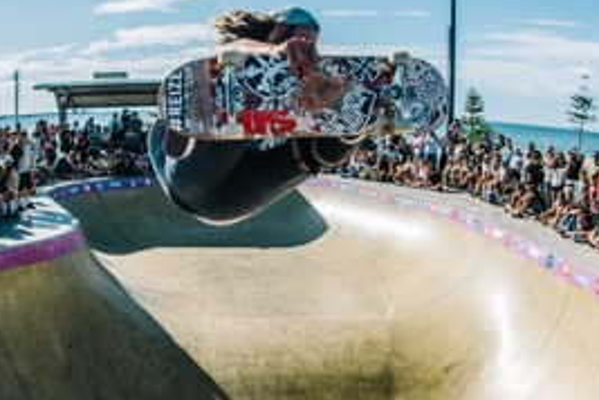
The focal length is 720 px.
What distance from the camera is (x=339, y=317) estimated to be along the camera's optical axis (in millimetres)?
13730

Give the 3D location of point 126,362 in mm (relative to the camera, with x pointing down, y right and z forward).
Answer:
(2728, -2892, 11799)

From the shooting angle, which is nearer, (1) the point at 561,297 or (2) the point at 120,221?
(1) the point at 561,297

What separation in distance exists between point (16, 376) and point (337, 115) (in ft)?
23.4

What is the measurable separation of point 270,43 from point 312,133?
2.57 ft

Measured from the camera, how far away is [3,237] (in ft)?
41.5

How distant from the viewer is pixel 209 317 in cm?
1369

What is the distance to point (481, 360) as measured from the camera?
39.5ft

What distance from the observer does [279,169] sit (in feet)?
21.9

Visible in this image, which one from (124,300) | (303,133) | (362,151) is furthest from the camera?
(362,151)

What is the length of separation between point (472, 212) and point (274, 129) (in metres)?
12.3

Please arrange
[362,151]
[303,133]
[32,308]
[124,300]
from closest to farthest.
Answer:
1. [303,133]
2. [32,308]
3. [124,300]
4. [362,151]

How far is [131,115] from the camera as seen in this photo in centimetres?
2462

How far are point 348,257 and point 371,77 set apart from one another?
12.6 m

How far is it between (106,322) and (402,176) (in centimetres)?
1241

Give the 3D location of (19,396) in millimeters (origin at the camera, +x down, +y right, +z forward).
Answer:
(2814, -4018, 10027)

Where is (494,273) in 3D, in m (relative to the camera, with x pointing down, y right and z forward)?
(1.43, 3.76, 13.89)

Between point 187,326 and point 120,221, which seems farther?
point 120,221

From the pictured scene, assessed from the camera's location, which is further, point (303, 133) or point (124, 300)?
point (124, 300)

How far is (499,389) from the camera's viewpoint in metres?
11.3

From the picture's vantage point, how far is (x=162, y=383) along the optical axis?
11.7 metres

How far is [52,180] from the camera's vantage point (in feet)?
67.8

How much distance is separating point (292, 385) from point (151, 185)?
37.0ft
